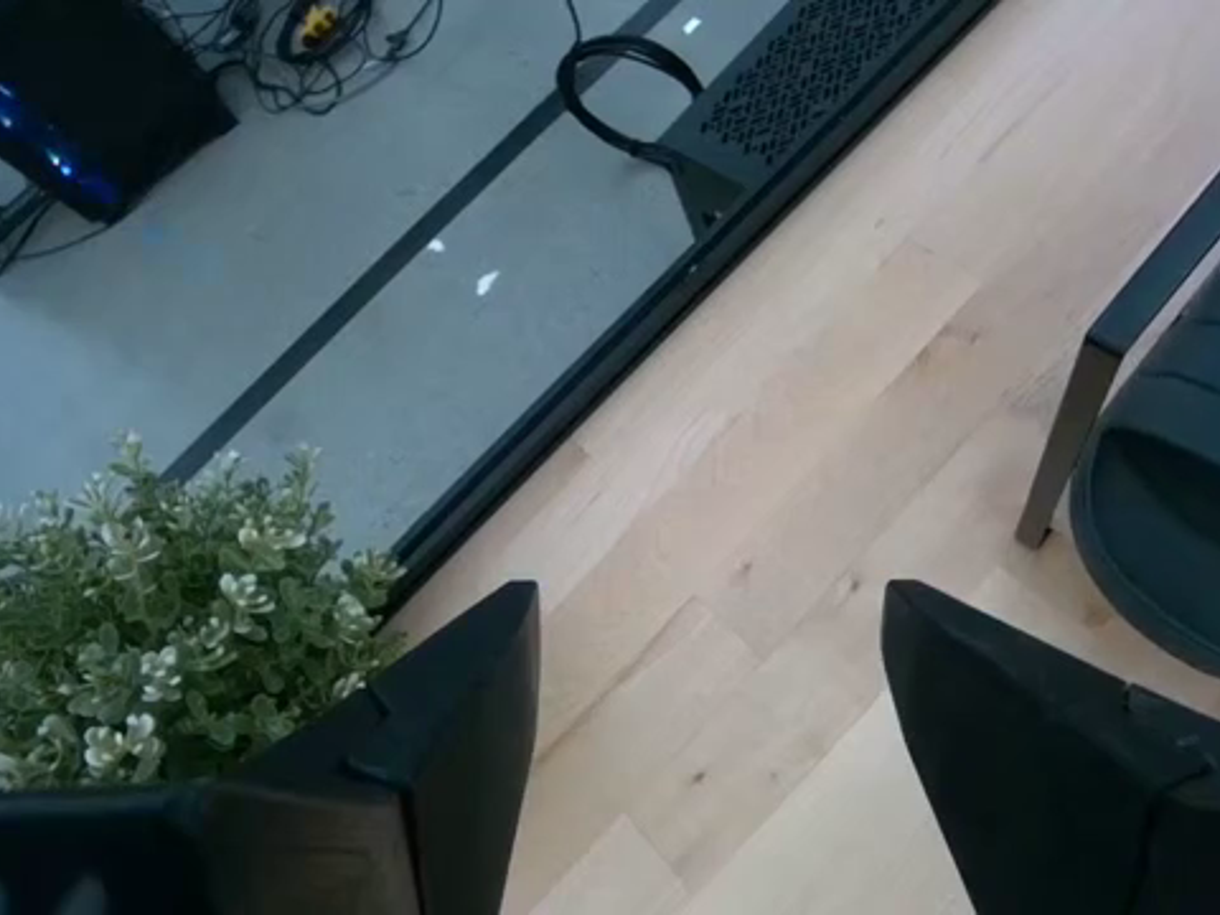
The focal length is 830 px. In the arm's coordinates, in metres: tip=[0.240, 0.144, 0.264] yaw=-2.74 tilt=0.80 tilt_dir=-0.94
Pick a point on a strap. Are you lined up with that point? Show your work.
Strap: at (1165, 407)
Spot straight below the gripper: (817, 768)
Gap right in the image ≈ 0.135 m
Gap up in the image ≈ 0.108 m
Image right, in the arm's axes = (cos(yaw), sin(yaw)) = (cos(-2.74), sin(-2.74)) = (-0.920, -0.391)
Image up, in the arm's axes = (-sin(yaw), cos(yaw)) = (0.391, -0.920)
Move = gap right × image right + gap up × image up = 0.135 × (-0.920, -0.391) + 0.108 × (0.391, -0.920) = (-0.082, -0.152) m
Goal = tip + move = (0.240, 0.144) + (-0.082, -0.152) = (0.158, -0.008) m
Length of the move = √((-0.082)² + (-0.152)²) = 0.173 m
Lined up (within 0.02 m)? 0.173 ≥ 0.02, so no
